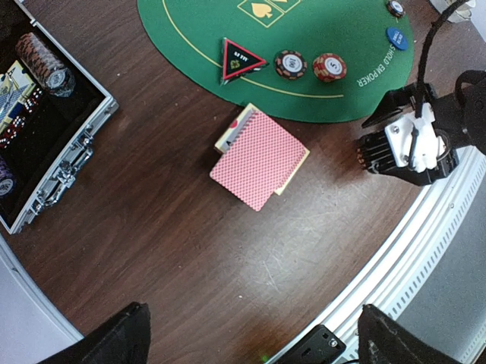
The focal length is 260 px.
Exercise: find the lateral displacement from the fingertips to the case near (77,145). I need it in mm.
188 to the left

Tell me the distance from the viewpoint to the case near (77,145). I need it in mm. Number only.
229

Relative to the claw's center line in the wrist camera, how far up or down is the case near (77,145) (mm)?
36 up

